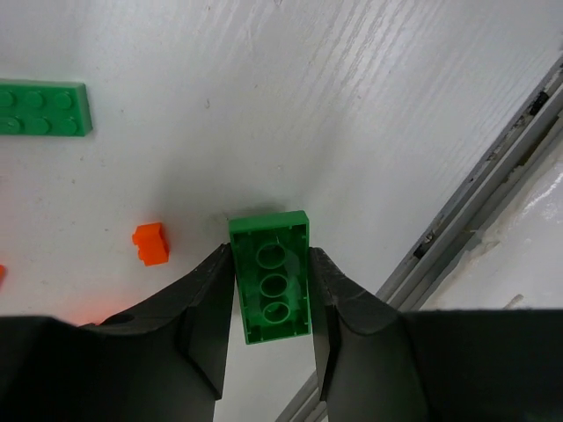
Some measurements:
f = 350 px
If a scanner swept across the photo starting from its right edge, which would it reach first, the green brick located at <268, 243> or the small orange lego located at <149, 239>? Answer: The green brick
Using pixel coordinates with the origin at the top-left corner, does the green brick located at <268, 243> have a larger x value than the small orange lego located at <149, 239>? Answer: Yes
